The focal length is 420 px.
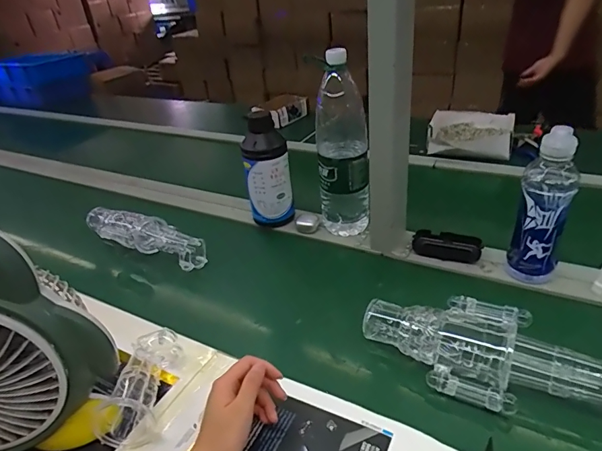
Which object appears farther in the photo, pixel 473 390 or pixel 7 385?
pixel 473 390

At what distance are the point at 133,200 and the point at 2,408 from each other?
0.71 m

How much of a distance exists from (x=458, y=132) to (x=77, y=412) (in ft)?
3.37

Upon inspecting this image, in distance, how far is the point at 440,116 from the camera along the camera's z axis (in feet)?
3.71

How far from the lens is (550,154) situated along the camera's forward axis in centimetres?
55.5

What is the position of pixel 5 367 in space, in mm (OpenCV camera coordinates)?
(-291, 140, 413)

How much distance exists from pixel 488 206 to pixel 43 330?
0.92 m

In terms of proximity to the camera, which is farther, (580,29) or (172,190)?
(580,29)

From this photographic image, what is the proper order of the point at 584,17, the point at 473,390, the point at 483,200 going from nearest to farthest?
1. the point at 473,390
2. the point at 483,200
3. the point at 584,17

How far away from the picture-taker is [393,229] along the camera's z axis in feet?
2.38

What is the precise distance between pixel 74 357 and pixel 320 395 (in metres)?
0.28

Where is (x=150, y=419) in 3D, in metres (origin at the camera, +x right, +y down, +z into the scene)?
(-0.171, 0.220, 0.478)

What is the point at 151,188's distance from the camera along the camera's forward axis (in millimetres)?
1044

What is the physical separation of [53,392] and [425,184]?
85.0 centimetres

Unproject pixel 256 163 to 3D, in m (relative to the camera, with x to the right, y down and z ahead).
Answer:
(-0.081, -0.114, 0.770)

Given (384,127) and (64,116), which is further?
(64,116)

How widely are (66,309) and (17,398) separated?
0.333 feet

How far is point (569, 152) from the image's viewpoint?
1.787ft

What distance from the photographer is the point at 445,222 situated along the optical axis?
102.9 centimetres

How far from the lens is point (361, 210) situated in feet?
2.62

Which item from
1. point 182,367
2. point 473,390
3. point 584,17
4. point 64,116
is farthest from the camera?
point 64,116

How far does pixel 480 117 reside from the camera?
1.14 metres

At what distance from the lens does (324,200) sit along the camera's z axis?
81.0 cm
